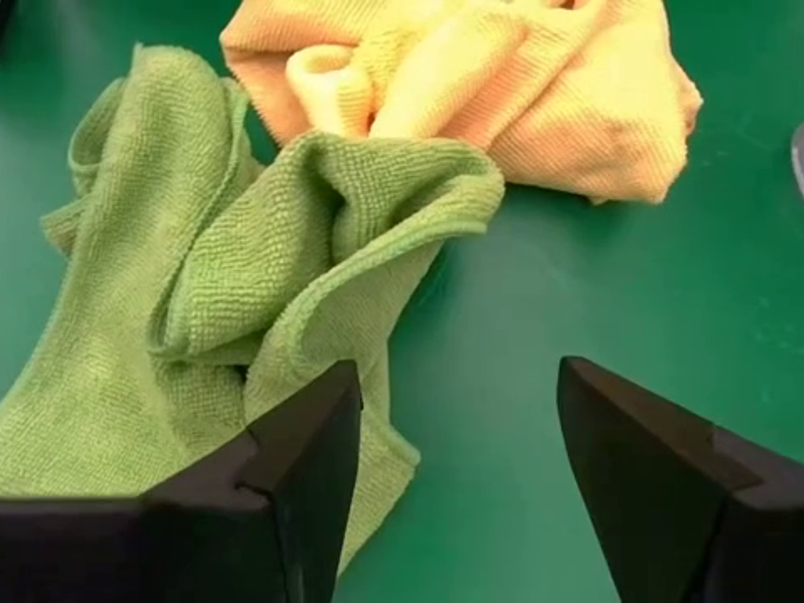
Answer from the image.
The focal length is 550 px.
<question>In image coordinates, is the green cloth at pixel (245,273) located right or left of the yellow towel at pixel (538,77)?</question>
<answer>left</answer>
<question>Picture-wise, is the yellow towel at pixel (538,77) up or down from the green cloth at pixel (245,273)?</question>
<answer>up</answer>
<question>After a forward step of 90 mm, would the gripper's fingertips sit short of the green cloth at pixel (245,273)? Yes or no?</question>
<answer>no</answer>
